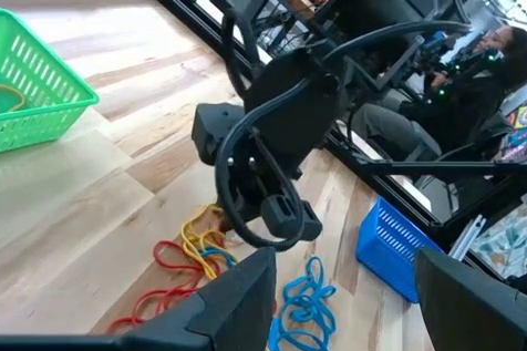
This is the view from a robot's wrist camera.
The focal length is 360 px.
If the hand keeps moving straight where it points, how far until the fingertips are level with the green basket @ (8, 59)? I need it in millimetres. 251 mm more.
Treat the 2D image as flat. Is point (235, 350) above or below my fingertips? Point (235, 350) appears below the fingertips in the 2D image.
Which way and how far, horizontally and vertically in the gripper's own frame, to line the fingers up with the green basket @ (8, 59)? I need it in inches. Move 11.5 in to the left and 2.7 in up.
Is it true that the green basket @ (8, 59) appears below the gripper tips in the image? No.
